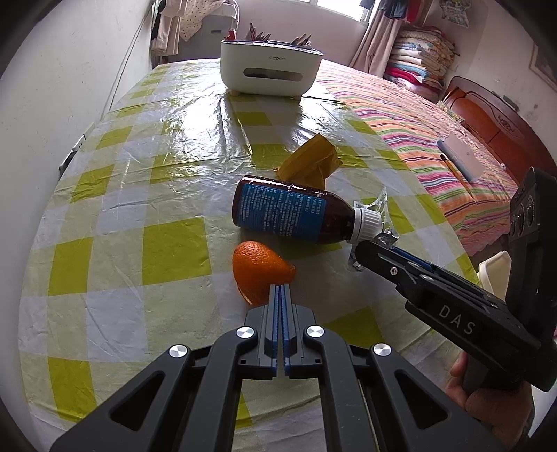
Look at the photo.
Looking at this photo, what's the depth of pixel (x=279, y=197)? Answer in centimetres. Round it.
15

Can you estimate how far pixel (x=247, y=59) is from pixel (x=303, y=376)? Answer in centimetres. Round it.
43

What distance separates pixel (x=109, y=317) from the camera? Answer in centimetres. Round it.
11

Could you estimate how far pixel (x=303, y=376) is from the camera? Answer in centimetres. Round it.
6

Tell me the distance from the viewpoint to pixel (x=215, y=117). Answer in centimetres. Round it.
29

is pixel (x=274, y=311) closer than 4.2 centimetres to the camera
No

